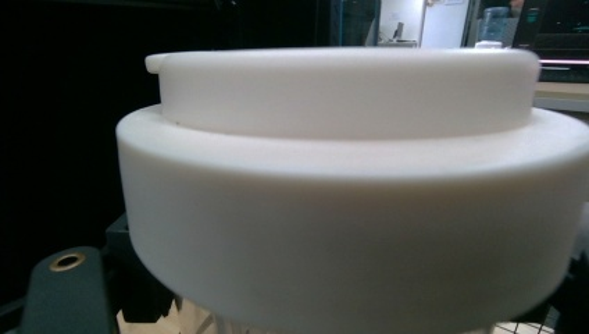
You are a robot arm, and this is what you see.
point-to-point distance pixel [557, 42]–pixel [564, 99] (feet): 1.7
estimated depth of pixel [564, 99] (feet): 3.6
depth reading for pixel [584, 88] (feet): 4.0
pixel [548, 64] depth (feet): 4.6
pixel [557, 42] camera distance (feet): 4.6
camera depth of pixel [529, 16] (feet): 4.7
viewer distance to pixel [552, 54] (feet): 4.7
